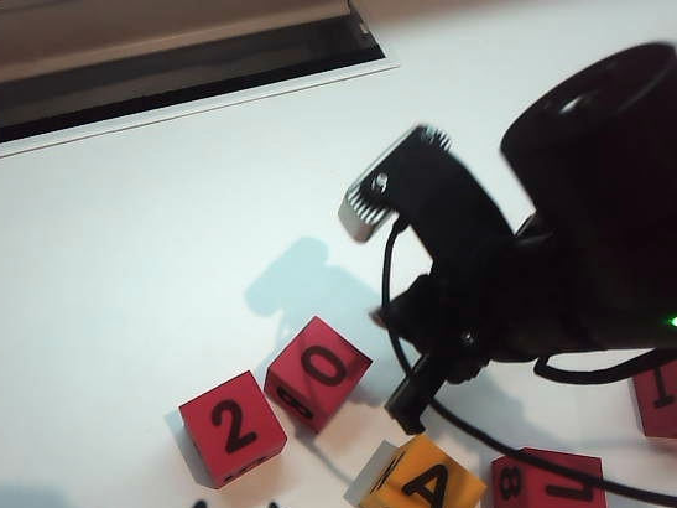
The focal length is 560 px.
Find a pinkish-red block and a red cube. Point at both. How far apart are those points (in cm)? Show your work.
Pinkish-red block: at (318, 368), depth ~ 36.2 cm
Red cube: at (235, 430), depth ~ 34.5 cm
Gap across the image ~ 6.3 cm
Depth gap = 36.2 - 34.5 = 1.7 cm
Straight-line distance = sqrt(gap across the image**2 + depth gap**2) = sqrt(6.3**2 + 1.7**2) = 6.5 cm
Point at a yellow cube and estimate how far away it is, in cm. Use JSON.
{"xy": [422, 498], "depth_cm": 34.0}
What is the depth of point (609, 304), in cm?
22.3
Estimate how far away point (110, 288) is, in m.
0.431
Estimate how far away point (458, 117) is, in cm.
54.6
